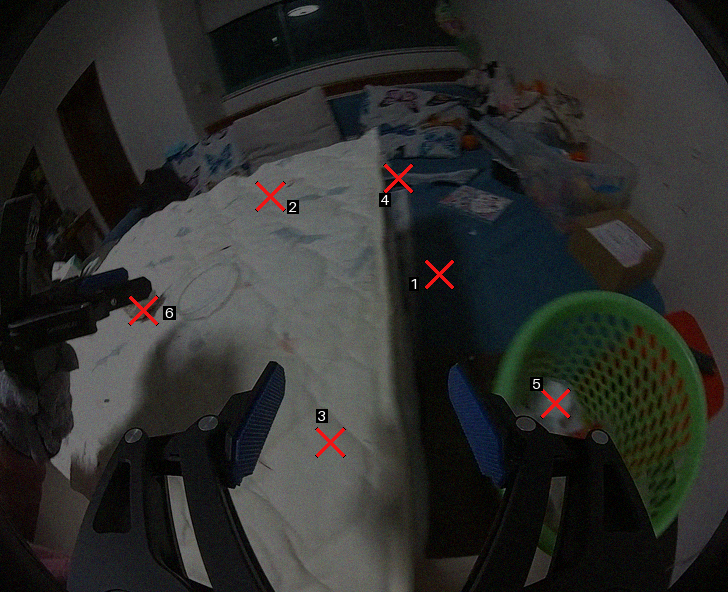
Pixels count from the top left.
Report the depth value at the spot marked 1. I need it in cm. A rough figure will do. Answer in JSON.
{"answer_cm": 68}

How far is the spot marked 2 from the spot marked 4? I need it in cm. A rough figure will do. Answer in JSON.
{"answer_cm": 78}

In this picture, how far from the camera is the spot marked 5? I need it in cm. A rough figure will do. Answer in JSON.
{"answer_cm": 28}

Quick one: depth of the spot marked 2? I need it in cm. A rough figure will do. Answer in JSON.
{"answer_cm": 46}

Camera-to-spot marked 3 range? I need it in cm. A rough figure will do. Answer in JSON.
{"answer_cm": 16}

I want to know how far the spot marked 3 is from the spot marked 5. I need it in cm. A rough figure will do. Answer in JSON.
{"answer_cm": 29}

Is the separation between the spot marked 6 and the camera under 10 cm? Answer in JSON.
{"answer": false}

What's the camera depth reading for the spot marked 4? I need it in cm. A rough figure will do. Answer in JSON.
{"answer_cm": 111}

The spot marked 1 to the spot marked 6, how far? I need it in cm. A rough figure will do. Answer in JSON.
{"answer_cm": 62}

